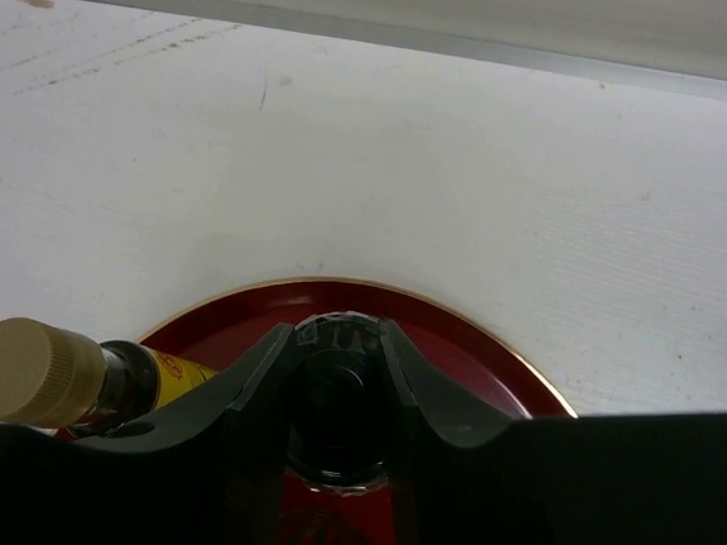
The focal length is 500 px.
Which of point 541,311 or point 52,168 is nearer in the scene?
point 541,311

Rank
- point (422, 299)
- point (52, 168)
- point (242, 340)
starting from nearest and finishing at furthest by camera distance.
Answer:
1. point (422, 299)
2. point (242, 340)
3. point (52, 168)

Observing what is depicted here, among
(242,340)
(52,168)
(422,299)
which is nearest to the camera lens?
(422,299)

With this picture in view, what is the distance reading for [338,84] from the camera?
349 millimetres

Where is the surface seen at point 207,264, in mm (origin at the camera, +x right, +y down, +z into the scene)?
(-97, -5, 307)

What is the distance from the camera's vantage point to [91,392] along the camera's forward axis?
14.6 cm

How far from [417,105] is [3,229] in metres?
0.297

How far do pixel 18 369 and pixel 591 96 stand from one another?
34.0cm

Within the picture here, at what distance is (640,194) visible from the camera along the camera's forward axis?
29.7 centimetres

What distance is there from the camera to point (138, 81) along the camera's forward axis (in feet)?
1.214

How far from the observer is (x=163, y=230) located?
12.57 inches

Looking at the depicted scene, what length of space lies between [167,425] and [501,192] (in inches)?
10.45

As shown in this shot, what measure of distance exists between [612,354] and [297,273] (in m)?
0.180

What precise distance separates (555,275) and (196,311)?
202mm

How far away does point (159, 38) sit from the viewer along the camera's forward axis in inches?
15.14

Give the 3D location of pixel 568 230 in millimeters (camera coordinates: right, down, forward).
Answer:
(120, -24, 293)

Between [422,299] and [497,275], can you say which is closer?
[422,299]

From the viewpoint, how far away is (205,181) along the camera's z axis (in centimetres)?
33.0

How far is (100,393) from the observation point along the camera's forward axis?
15.0 centimetres

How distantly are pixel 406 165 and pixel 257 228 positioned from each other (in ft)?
0.339

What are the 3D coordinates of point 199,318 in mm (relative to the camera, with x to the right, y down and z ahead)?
(-91, 25, 273)

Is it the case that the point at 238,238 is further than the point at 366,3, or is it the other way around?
the point at 366,3

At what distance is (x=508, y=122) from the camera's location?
32.3 centimetres
